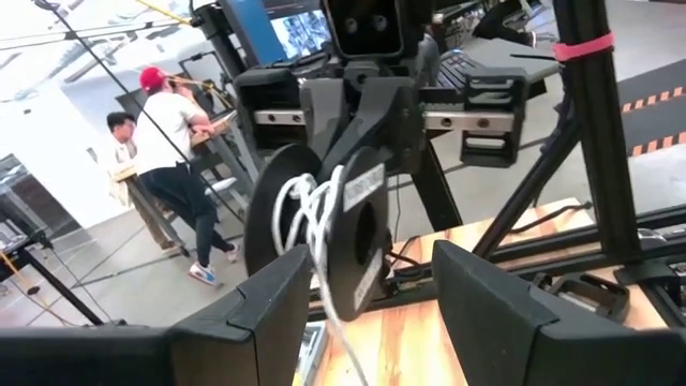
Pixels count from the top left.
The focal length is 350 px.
the spool at (296, 161) side relative to gripper (left/right)	left
the spool at (296, 161) vertical misalignment, end effector frame (mm; use signs: + is up)	18
the spool at (296, 161) forward offset from the fingertips along the gripper's pointing direction (mm)	51
